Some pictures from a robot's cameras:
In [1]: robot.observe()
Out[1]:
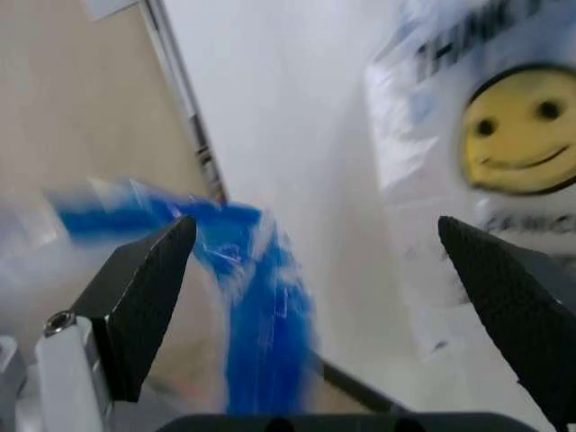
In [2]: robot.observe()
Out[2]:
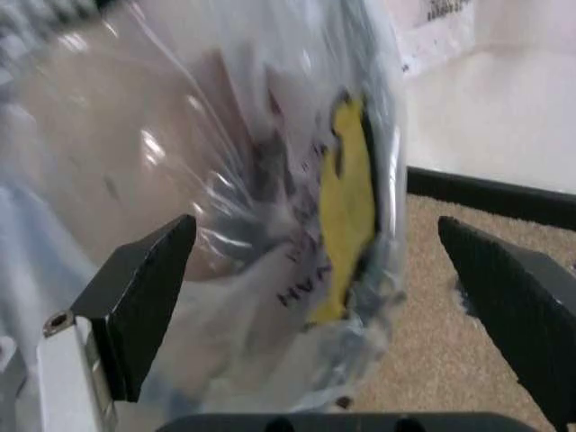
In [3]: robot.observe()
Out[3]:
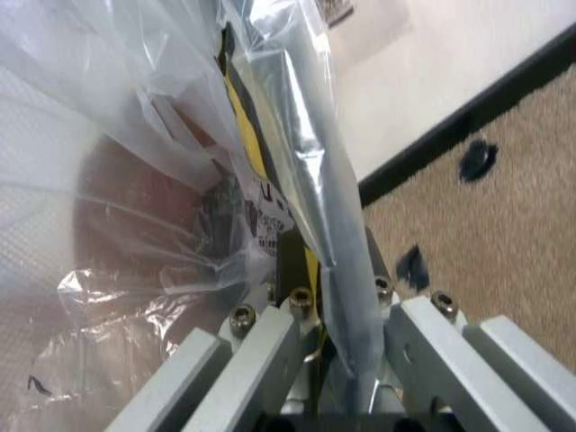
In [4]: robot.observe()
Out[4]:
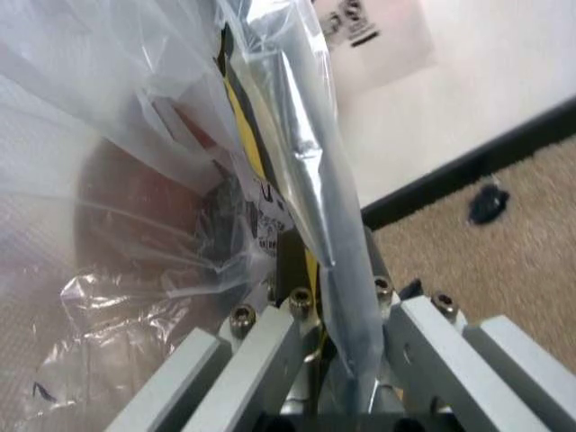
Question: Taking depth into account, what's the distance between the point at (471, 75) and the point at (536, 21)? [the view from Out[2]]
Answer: The Euclidean distance from the point at (471, 75) to the point at (536, 21) measures 83 mm.

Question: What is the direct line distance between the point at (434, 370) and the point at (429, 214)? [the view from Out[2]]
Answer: The distance separating the point at (434, 370) and the point at (429, 214) is roughly 221 mm.

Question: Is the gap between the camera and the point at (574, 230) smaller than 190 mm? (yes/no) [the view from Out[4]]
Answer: No.

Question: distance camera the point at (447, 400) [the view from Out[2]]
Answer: The depth of the point at (447, 400) is 387 mm.

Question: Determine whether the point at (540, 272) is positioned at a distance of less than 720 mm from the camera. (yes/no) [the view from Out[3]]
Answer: Yes.

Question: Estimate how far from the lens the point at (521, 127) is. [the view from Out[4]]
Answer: The distance from the camera to the point at (521, 127) is 410 mm.

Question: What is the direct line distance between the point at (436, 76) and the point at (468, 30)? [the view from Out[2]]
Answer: From the point at (436, 76) to the point at (468, 30) it is 67 mm.

